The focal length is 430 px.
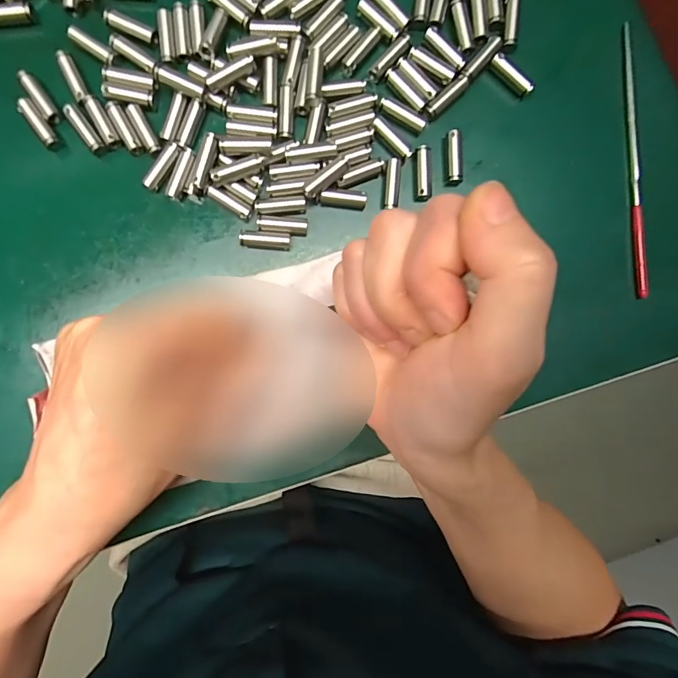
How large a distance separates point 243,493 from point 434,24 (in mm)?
249

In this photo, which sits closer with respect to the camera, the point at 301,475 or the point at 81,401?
the point at 81,401

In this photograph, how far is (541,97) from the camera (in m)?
0.220

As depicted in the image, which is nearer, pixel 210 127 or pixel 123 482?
pixel 123 482

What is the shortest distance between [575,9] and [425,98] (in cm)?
9.5

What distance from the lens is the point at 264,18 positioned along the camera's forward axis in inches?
8.08

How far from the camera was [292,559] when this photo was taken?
0.934 ft

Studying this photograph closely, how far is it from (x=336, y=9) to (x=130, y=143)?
0.393 feet

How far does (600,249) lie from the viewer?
22.7cm

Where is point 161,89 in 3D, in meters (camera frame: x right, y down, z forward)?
(-0.088, -0.123, 0.208)

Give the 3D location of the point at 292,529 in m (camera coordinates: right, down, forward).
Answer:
(-0.035, 0.141, 0.314)

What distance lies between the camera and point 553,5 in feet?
0.726

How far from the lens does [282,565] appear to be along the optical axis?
0.909 ft

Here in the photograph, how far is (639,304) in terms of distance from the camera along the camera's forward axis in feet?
0.744

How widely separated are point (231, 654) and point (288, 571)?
7.5 cm

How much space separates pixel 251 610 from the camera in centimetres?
23.0

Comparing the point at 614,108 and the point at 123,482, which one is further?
the point at 614,108

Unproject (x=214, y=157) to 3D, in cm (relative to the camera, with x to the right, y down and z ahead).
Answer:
(-5.9, -8.6, 20.0)

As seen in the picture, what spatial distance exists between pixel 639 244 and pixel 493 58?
0.386 feet

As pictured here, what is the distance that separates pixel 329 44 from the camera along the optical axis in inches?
8.06
